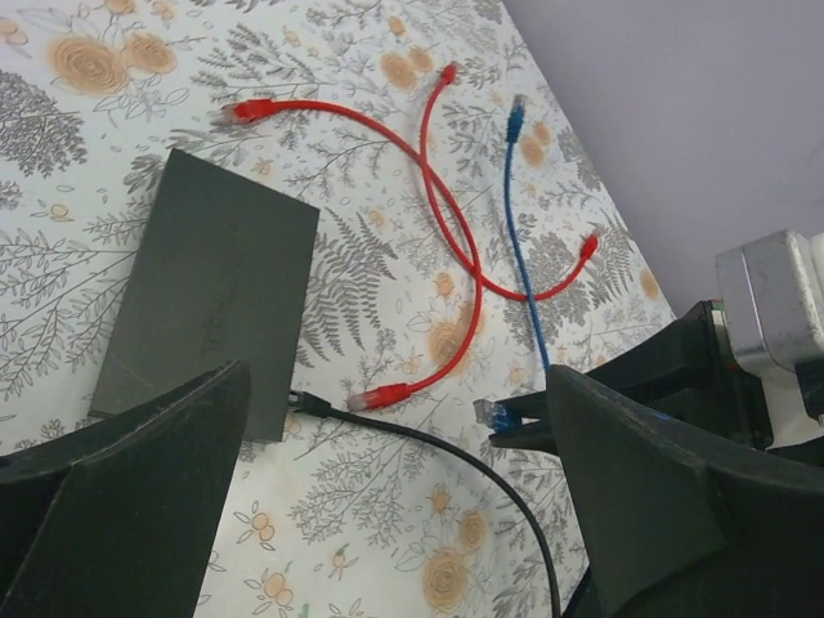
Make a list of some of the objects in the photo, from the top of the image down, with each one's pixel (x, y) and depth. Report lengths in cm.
red ethernet cable: [252, 110]; 35.1 cm
black rectangular box: [220, 273]; 29.7 cm

